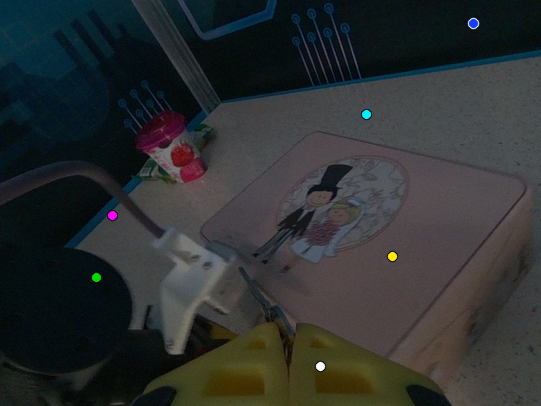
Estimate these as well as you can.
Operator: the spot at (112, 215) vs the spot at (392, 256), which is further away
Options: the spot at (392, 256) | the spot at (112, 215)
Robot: the spot at (112, 215)
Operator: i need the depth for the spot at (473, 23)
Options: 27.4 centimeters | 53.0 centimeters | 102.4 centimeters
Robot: 53.0 centimeters
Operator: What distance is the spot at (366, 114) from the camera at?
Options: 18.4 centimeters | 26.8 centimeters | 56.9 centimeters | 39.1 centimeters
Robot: 56.9 centimeters
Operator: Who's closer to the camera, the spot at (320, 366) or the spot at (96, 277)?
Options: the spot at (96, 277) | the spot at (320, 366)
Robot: the spot at (320, 366)
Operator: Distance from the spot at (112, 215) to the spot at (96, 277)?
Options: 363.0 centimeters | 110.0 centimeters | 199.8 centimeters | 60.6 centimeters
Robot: 60.6 centimeters
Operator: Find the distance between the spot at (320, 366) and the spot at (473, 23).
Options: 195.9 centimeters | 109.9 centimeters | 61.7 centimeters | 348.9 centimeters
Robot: 61.7 centimeters
